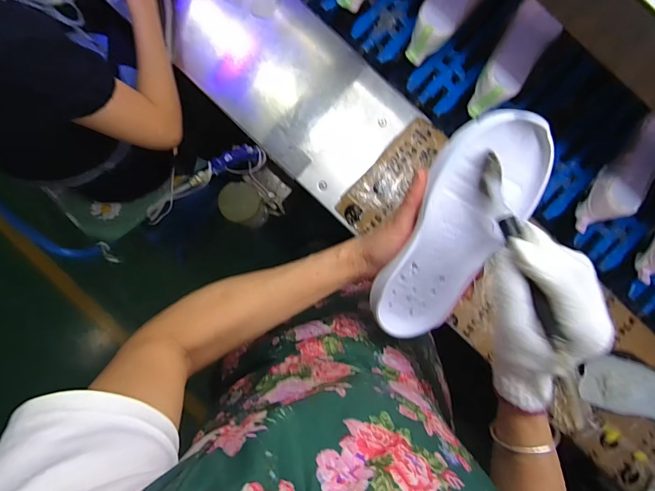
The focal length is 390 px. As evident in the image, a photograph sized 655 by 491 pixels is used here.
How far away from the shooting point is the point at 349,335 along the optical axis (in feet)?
1.449

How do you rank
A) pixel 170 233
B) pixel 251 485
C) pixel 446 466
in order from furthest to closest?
pixel 170 233 → pixel 446 466 → pixel 251 485

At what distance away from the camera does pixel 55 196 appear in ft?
3.109

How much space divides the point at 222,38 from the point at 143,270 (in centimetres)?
88.5

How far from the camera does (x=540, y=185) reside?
1.043 ft

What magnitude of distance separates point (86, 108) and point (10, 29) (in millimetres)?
112

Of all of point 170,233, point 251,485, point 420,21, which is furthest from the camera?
point 170,233

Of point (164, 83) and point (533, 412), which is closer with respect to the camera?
point (533, 412)

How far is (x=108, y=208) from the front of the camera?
0.942m

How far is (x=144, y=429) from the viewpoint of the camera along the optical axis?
24.4 cm

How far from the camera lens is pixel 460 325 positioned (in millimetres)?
642

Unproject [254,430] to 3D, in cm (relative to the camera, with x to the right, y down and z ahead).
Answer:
(-4.0, 10.2, 21.5)

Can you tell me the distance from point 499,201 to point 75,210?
3.130 feet

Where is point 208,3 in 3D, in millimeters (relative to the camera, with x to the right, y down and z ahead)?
(-209, -426, 694)

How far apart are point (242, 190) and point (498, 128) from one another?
0.509 metres

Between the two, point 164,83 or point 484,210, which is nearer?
point 484,210

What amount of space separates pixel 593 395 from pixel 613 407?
2.9 cm

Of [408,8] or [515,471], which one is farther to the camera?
[408,8]

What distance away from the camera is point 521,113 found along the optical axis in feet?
0.929

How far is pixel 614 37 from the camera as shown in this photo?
2.005 feet

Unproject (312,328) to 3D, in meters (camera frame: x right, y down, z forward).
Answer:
(-0.016, 0.098, 0.455)

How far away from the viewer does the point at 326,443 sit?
0.227 meters

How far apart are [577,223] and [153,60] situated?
75.6 centimetres
